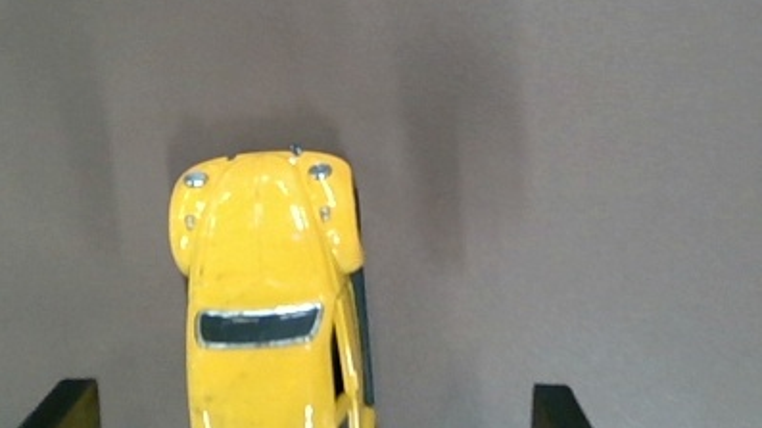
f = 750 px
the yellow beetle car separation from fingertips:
0.038 meters.
